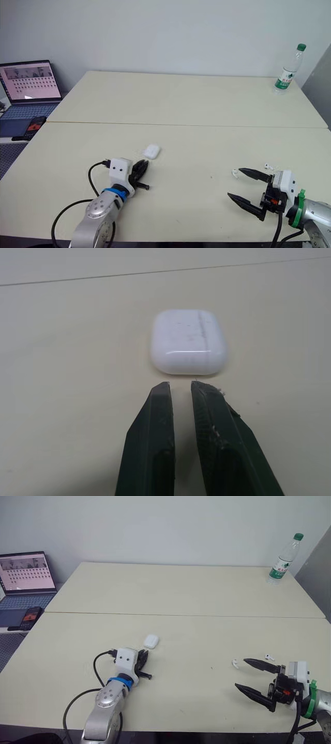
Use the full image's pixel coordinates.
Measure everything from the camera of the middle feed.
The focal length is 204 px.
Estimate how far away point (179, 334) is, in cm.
11.2
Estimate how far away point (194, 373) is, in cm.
11.3
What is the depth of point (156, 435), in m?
0.06
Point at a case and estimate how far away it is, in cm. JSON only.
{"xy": [189, 341], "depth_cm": 10.8}
